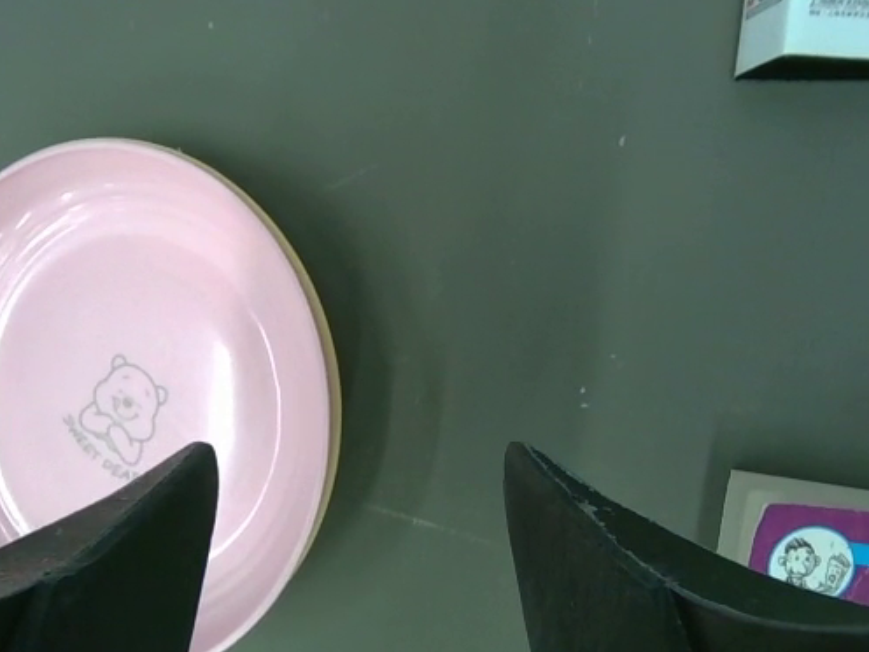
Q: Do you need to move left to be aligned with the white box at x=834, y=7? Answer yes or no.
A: no
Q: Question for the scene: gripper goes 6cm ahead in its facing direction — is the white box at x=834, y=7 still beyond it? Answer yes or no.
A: yes
